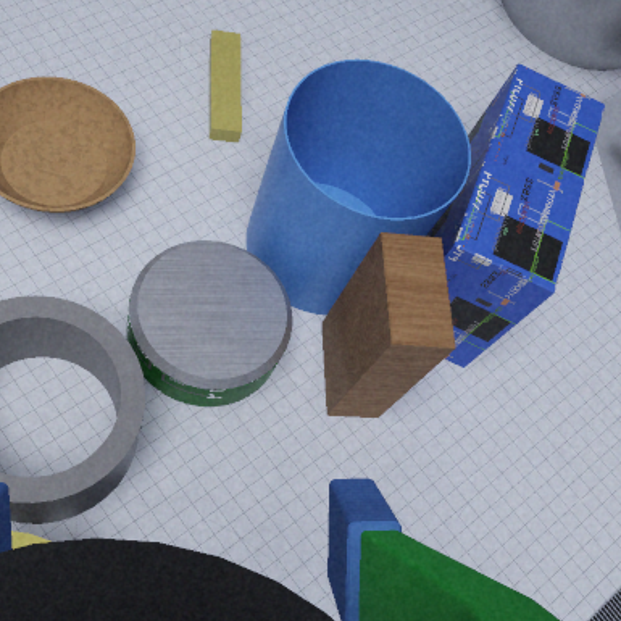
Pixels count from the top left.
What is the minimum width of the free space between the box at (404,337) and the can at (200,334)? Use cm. 2.5 cm
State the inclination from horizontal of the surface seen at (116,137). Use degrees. 52°
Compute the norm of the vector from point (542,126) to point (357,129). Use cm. 9.7 cm
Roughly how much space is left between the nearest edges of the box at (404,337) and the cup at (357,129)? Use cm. 0.4 cm
